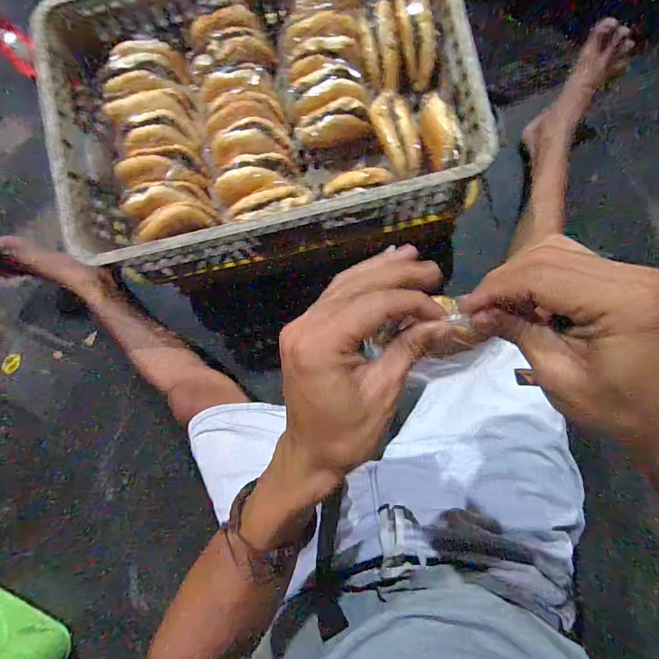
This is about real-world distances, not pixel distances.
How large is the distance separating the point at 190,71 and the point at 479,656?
852 mm

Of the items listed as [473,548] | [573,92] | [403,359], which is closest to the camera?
[403,359]

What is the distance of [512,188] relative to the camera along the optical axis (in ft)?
2.493

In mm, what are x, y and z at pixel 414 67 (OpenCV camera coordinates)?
(136, -409, 621)

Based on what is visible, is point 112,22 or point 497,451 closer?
point 497,451

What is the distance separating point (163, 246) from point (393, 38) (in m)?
0.461

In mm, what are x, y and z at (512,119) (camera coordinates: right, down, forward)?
(341, -387, 727)

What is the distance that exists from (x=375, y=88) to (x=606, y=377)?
1.980 feet

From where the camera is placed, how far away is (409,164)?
600mm

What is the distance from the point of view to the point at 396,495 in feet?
1.605

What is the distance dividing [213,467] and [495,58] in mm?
844

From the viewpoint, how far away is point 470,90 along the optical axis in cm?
53.4

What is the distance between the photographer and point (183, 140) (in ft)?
2.128

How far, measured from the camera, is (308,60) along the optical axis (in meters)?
0.632

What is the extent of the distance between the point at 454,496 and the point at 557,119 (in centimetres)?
65.1

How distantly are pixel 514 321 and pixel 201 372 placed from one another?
622 millimetres

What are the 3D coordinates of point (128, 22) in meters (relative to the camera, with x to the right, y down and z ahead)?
(-0.309, -0.474, 0.638)

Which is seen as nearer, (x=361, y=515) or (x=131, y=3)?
(x=361, y=515)

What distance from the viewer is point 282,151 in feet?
2.112

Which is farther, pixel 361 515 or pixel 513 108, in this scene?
pixel 513 108

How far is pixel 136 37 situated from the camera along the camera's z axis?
0.648 metres

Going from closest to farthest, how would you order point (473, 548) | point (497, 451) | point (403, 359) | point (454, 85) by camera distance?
point (403, 359) < point (473, 548) < point (497, 451) < point (454, 85)

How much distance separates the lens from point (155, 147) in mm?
625
